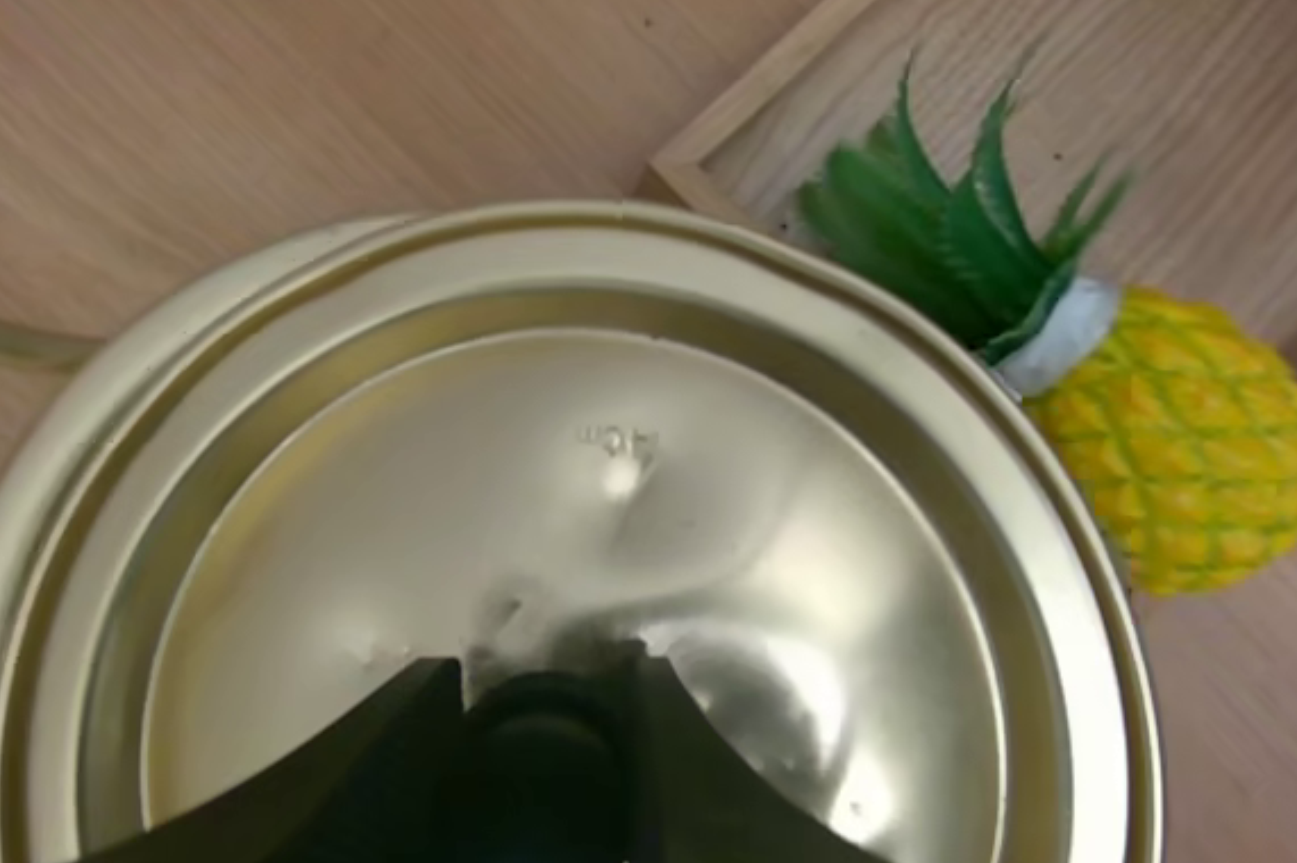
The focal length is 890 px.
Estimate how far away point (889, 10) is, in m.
0.225
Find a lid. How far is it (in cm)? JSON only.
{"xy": [494, 439], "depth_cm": 14.2}
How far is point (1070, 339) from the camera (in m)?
0.174
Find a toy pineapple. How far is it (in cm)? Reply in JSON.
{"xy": [1200, 455], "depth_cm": 17.0}
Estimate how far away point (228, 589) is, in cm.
14.1
